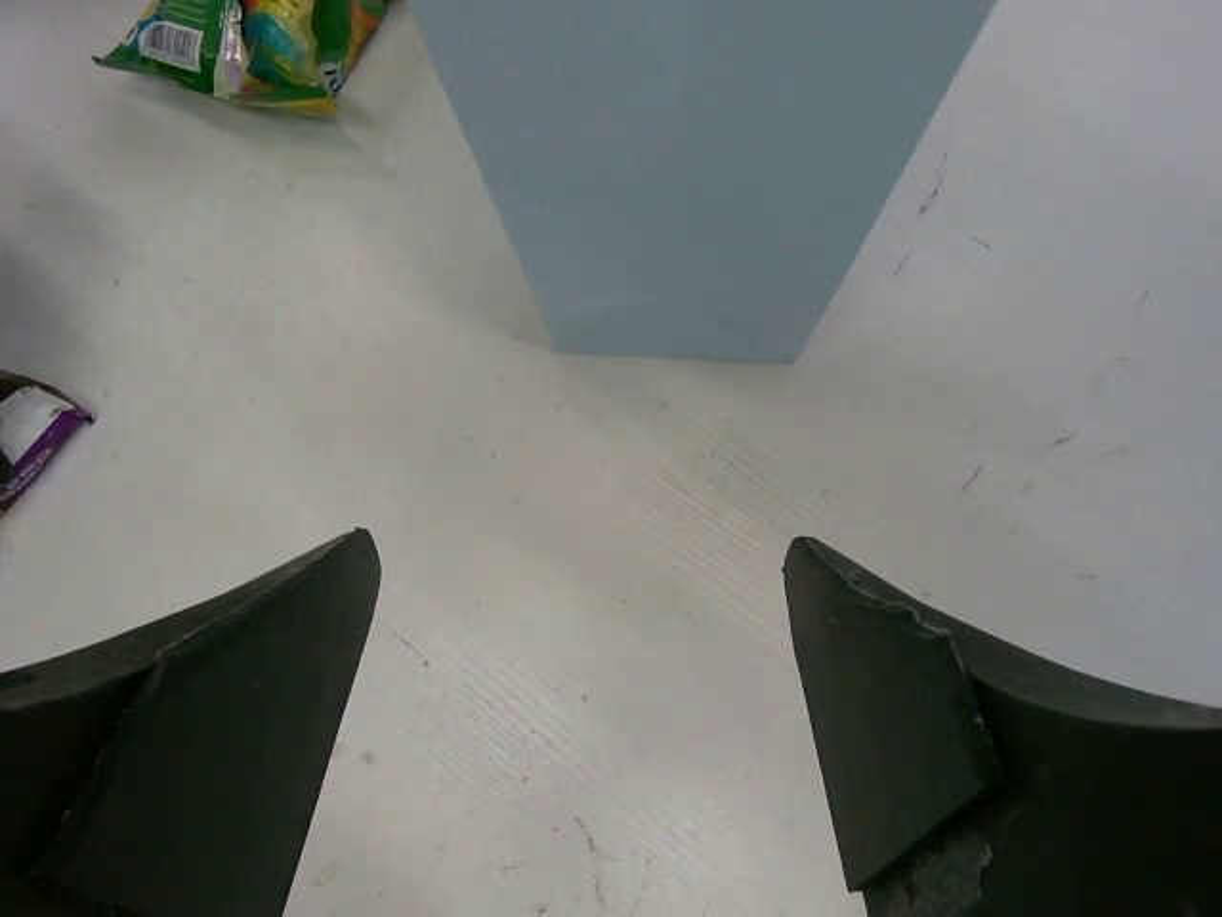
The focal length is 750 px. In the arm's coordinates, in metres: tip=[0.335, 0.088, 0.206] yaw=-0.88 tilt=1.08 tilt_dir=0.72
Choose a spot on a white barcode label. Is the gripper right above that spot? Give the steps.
White barcode label: pixel (167, 42)
Going straight down, the gripper lands at: (619, 586)
Offset right in the picture ≈ -0.216 m
Offset up in the picture ≈ 0.253 m
Picture right, in the arm's axes = (cos(yaw), sin(yaw)) = (cos(-0.88), sin(-0.88)) = (0.637, -0.771)
Picture up, in the arm's axes = (-sin(yaw), cos(yaw)) = (0.771, 0.637)
Move = offset right × picture right + offset up × picture up = -0.216 × (0.637, -0.771) + 0.253 × (0.771, 0.637) = (0.057, 0.328) m
New position = tip + move = (0.335, 0.088) + (0.057, 0.328) = (0.392, 0.416) m
Distance to move = √(0.057² + 0.328²) = 0.333 m
Lined up (within 0.02 m)? 0.333 ≥ 0.02, so no
